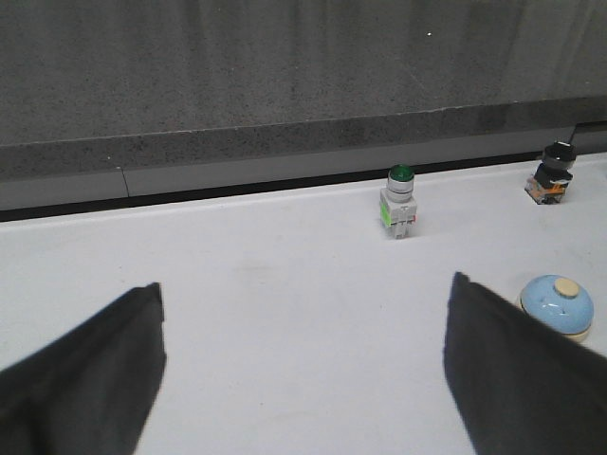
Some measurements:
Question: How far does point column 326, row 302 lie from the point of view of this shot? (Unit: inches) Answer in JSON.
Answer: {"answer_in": 17.3}

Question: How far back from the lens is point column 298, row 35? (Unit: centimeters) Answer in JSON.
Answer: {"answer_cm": 74.2}

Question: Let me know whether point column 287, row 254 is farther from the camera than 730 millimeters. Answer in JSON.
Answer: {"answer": false}

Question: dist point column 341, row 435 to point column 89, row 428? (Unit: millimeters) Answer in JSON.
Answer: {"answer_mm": 305}

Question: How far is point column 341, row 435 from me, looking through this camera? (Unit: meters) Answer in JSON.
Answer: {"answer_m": 0.344}

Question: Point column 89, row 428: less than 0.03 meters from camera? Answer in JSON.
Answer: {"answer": false}

